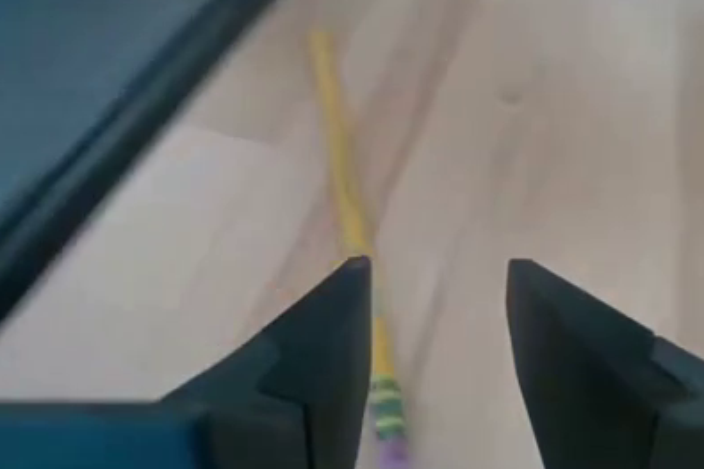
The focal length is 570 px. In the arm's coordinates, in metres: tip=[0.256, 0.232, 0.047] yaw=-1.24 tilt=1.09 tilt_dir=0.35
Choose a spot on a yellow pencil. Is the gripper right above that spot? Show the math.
Yellow pencil: at (387, 412)
Spot straight below the gripper: (437, 393)
Error right in the picture ≈ -0.013 m
Error up in the picture ≈ -0.006 m
Picture right, in the arm's axes = (cos(yaw), sin(yaw)) = (cos(-1.24), sin(-1.24)) = (0.325, -0.946)
Picture up, in the arm's axes = (-sin(yaw), cos(yaw)) = (0.946, 0.325)
Move = error right × picture right + error up × picture up = -0.013 × (0.325, -0.946) + (-0.006) × (0.946, 0.325) = (-0.010, 0.010) m
New position = tip + move = (0.256, 0.232) + (-0.010, 0.010) = (0.246, 0.242) m
Length of the move = √((-0.010)² + 0.010²) = 0.014 m
Lined up (within 0.02 m)? 0.014 < 0.02, so yes
